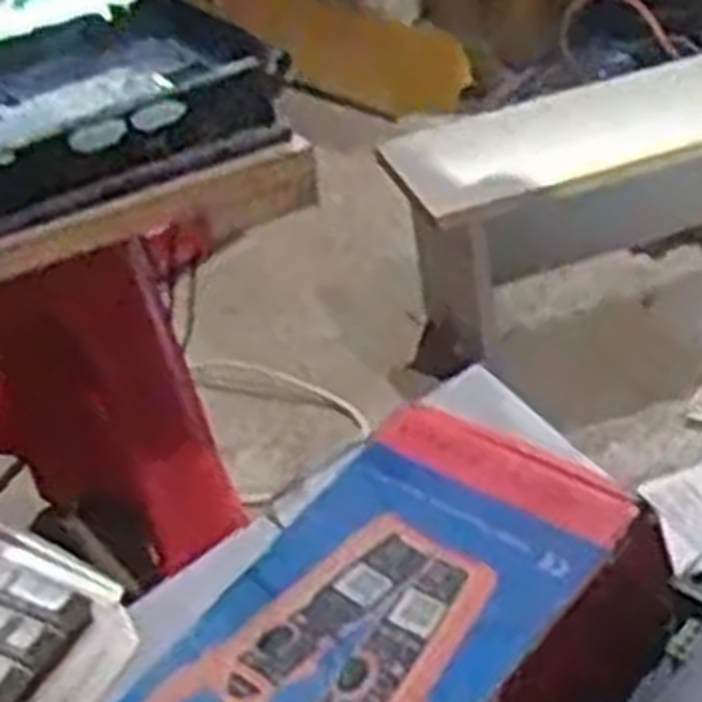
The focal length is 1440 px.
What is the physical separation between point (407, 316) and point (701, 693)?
3.618 feet

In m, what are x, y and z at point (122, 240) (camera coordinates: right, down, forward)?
(-0.125, -0.060, 0.808)

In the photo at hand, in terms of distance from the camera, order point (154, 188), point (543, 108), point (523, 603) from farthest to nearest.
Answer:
1. point (543, 108)
2. point (154, 188)
3. point (523, 603)

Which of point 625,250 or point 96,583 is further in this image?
point 625,250

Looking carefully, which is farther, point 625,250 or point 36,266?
point 625,250

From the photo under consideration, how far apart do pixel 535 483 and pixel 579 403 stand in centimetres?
95.1

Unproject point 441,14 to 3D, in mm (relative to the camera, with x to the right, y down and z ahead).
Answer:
(123, -451, 1966)

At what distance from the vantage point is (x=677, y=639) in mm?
496

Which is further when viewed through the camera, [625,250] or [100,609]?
[625,250]

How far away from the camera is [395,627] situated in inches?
20.55

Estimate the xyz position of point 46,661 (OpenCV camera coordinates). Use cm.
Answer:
(-12.1, 12.4, 58.0)

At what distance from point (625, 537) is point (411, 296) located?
3.493 feet

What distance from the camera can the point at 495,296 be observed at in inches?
53.86

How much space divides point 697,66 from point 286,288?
58.0 cm

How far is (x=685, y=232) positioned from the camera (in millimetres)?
1530

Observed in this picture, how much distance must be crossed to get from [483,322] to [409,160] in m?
0.174

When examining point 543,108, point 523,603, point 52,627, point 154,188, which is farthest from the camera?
point 543,108

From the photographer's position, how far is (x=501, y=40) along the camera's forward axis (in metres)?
1.899

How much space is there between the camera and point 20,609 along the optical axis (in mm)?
604

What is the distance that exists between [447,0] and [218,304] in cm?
57.6

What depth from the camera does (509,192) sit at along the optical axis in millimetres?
1316

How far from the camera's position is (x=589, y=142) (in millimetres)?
1409

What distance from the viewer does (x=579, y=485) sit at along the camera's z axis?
1.767 feet
